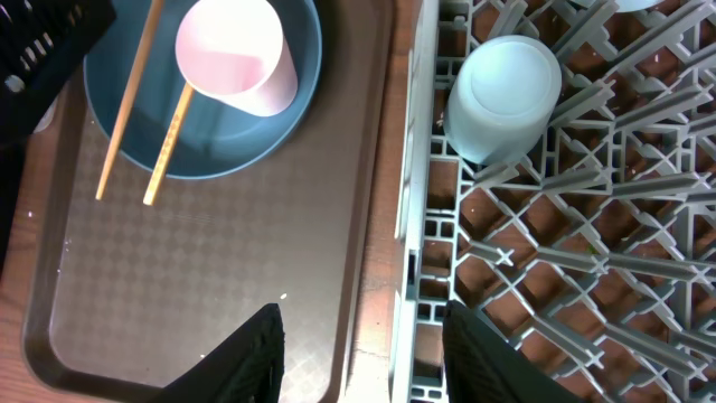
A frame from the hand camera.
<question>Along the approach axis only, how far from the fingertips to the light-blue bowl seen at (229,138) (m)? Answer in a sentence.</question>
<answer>In the pointing direction, the distance still to close between the jaws and the light-blue bowl seen at (229,138) is 0.250 meters.</answer>
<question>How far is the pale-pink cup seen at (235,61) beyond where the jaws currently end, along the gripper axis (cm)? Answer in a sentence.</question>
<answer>The forward offset of the pale-pink cup seen at (235,61) from the gripper's fingertips along the approach axis is 18.9 centimeters.</answer>
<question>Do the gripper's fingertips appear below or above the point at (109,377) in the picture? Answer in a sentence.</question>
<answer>In the picture, the gripper's fingertips are above the point at (109,377).</answer>
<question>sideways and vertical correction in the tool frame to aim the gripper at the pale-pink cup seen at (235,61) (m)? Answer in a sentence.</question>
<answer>It's 0.082 meters left and 0.055 meters up in the gripper's frame.</answer>
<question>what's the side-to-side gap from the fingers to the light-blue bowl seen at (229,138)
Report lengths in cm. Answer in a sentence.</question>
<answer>The TCP must translate sideways to align with the light-blue bowl seen at (229,138), by 11.5 centimeters left.</answer>
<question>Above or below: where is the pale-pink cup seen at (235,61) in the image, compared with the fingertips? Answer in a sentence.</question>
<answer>In the image, the pale-pink cup seen at (235,61) is above the fingertips.</answer>
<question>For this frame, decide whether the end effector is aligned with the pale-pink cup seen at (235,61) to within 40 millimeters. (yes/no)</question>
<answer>No.</answer>
